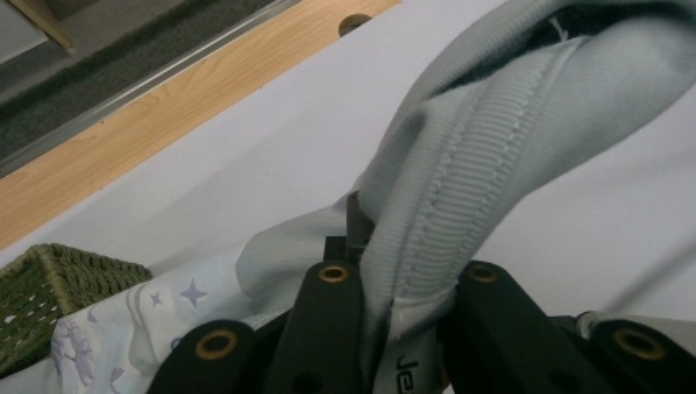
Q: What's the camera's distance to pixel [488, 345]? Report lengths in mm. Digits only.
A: 59
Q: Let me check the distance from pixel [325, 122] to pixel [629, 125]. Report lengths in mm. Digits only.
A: 335
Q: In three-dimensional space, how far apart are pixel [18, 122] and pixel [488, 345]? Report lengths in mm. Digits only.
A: 1538
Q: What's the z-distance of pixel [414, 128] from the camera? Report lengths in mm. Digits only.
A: 73
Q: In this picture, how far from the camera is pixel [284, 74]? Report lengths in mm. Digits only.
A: 405
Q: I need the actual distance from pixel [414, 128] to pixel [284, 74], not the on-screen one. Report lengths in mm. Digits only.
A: 365
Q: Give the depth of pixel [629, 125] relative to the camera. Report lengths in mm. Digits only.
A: 64
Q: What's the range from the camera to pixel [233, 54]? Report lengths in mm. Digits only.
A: 443
